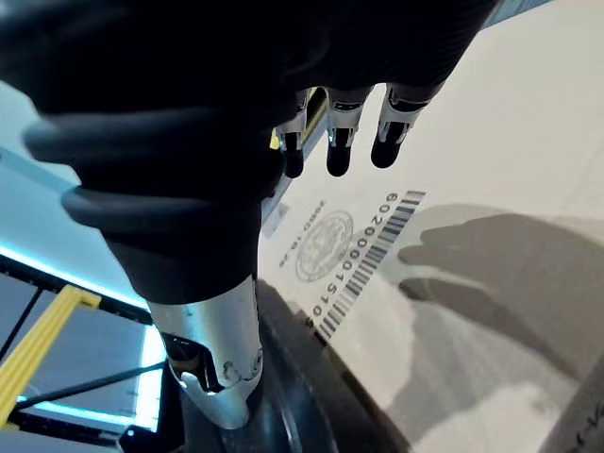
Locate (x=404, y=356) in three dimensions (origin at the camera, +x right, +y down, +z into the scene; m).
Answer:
(0.055, 0.060, 0.143)

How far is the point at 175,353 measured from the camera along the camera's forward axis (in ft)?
0.27

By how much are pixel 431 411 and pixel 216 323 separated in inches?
4.10

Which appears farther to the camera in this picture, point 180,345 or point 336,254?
point 336,254

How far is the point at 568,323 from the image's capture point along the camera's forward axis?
0.10 m

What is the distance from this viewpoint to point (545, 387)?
9.9 cm

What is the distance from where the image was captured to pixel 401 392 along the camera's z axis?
13.4cm

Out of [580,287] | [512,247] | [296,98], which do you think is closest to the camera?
[296,98]

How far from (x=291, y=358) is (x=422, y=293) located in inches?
3.06

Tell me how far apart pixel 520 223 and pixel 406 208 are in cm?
7.0

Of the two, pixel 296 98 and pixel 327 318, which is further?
pixel 327 318

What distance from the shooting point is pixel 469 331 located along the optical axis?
0.13m

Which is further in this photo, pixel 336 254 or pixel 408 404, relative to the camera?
pixel 336 254

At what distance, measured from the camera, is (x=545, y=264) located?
0.12m

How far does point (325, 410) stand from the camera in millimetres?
126

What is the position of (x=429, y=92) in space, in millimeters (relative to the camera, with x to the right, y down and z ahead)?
(43, -46, 91)

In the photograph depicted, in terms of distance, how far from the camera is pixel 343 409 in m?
0.13

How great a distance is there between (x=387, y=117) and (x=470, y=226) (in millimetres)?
76

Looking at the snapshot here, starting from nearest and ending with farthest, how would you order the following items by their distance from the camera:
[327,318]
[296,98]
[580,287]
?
[296,98], [580,287], [327,318]

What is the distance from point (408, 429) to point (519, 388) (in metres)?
0.05

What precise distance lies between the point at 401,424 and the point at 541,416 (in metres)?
0.05

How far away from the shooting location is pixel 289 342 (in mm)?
162

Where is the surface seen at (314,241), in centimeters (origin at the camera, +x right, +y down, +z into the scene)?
(1.8, 0.4, 26.5)
